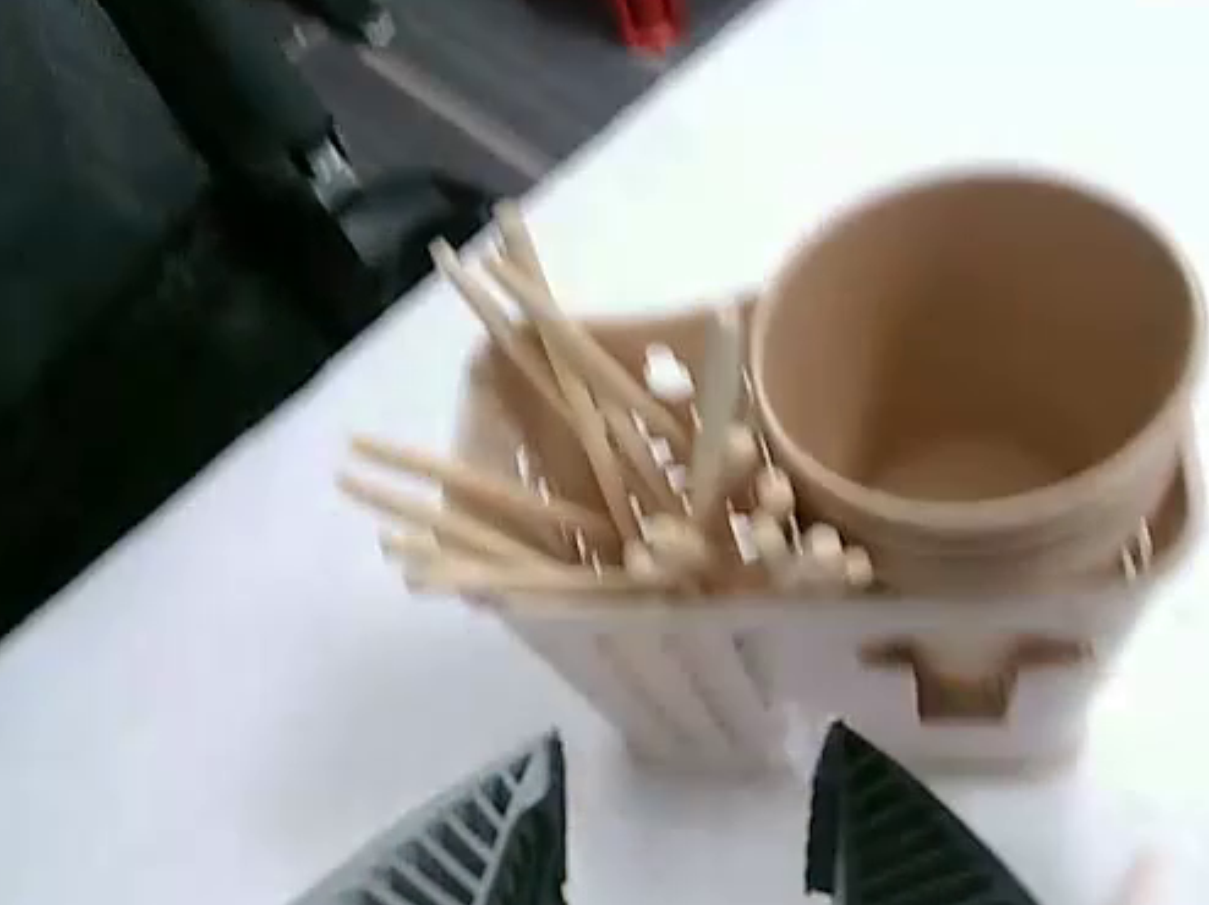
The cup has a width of 6.6 cm.
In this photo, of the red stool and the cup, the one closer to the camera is the cup.
